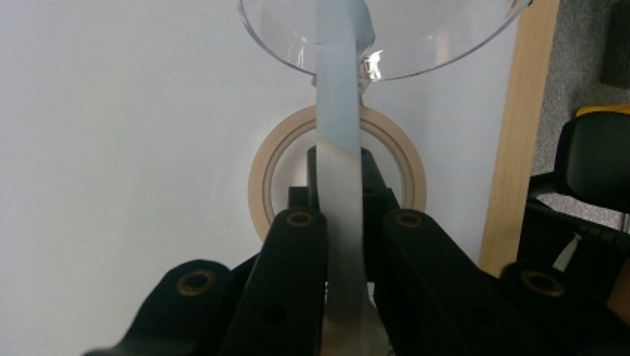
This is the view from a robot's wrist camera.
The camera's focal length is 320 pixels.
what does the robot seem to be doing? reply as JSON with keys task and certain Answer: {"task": "appears to be handling a long pale strip over a tabletop", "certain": false}
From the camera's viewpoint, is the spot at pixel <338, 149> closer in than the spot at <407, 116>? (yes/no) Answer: Yes.
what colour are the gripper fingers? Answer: black
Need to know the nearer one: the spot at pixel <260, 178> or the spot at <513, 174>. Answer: spot at pixel <260, 178>
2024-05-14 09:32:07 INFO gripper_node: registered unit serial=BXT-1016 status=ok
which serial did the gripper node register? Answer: BXT-1016
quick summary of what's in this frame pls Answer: A black gripper with a long pale strip running between its jaws is over a white tabletop with a beige-rimmed round item, a clear curved-edged item at the top, and an office chair off to the right.
